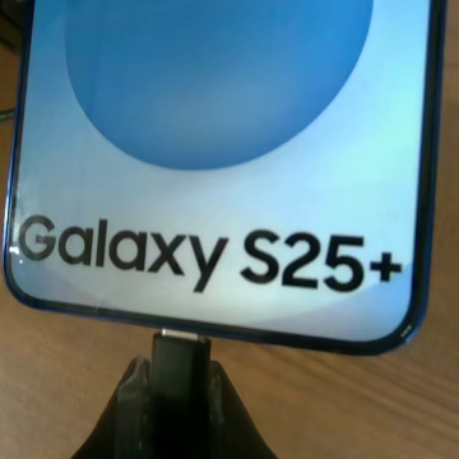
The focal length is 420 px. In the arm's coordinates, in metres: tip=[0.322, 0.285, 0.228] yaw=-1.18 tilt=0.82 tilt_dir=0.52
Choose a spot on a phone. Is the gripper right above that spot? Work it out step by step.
Phone: at (221, 189)
Where the gripper would land: (184, 380)
Offset right in the image ≈ 0.011 m
Offset up in the image ≈ 0.030 m
Image right, in the arm's axes = (cos(yaw), sin(yaw)) = (cos(-1.18), sin(-1.18)) = (0.381, -0.925)
Image up, in the arm's axes = (-sin(yaw), cos(yaw)) = (0.925, 0.381)
Move = offset right · image right + offset up · image up = 0.011 · (0.381, -0.925) + 0.030 · (0.925, 0.381) = (0.032, 0.001) m
Target = tip + move = (0.322, 0.285) + (0.032, 0.001) = (0.354, 0.286) m
Length of the move = √(0.032² + 0.001²) = 0.032 m
Lined up (within 0.02 m)? 0.032 ≥ 0.02, so no
